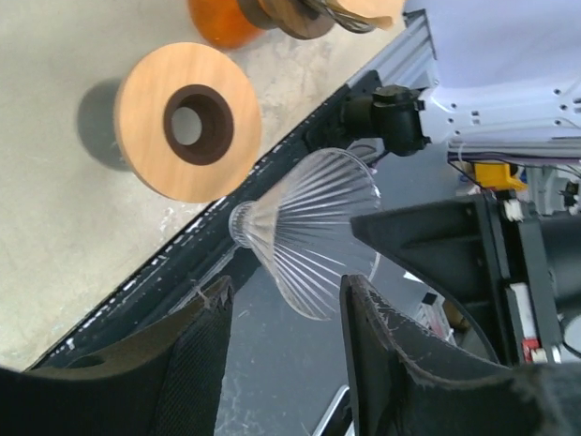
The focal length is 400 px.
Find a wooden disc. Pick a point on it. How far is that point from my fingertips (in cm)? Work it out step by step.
Where the fingertips would meet: pixel (295, 283), depth ≈ 14.8 cm
Wooden disc: pixel (185, 77), depth ≈ 29.5 cm
Forward = object depth - fingertip depth = 29.5 - 14.8 = 14.7 cm
Right of the fingertips ≈ -8.9 cm
Down from the fingertips ≈ -12.6 cm
Distance = √(forward² + right² + down²) = √(14.7² + (-8.9)² + (-12.6)²) = 21.3 cm
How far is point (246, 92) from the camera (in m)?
0.336
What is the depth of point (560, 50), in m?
0.658
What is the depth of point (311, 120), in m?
0.588
